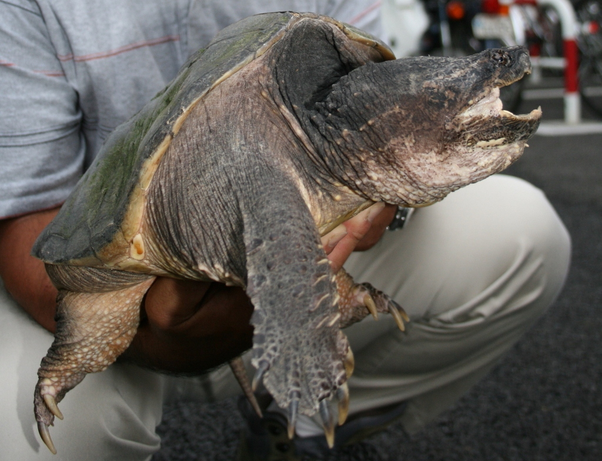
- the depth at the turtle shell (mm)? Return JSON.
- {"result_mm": 744}
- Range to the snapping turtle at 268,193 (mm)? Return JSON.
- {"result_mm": 712}
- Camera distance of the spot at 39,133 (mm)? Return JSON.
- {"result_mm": 948}
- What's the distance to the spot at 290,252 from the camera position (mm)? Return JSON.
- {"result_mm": 682}
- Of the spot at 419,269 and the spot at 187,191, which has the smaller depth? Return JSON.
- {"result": "spot at 187,191"}
